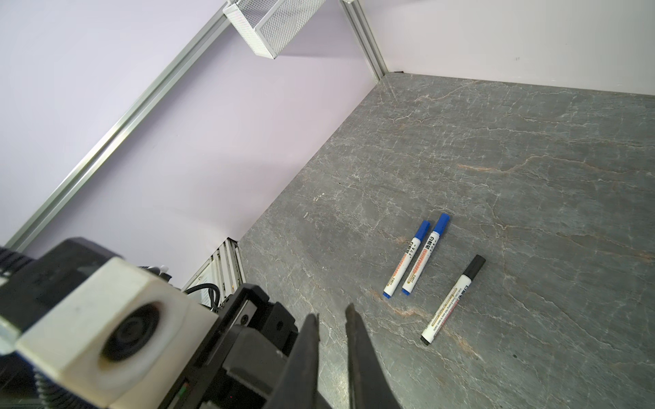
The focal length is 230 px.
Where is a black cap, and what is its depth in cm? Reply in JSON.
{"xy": [476, 264], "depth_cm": 32.2}
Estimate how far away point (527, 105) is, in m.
0.408
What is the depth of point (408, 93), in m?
0.615
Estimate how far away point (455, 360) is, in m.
0.291
